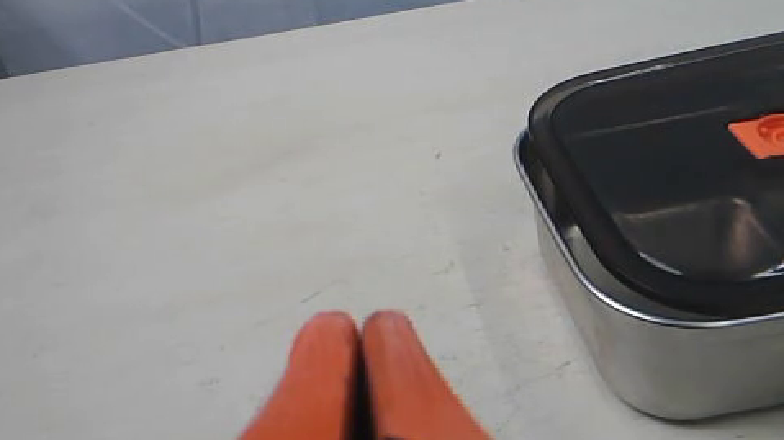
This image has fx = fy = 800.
Forward distance along the gripper's axis, fingertips to the orange valve at pixel (779,133) in millimetres? Return JSON. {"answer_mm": 204}
Tell me the distance between the camera and the lid at pixel (714,172). (Unit: millimetres) Return JSON. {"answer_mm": 308}
Tell me the sideways offset of the orange valve at pixel (779,133) relative to the end effector. (Unit: millimetres) Return JSON. Positive means right. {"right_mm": 168}
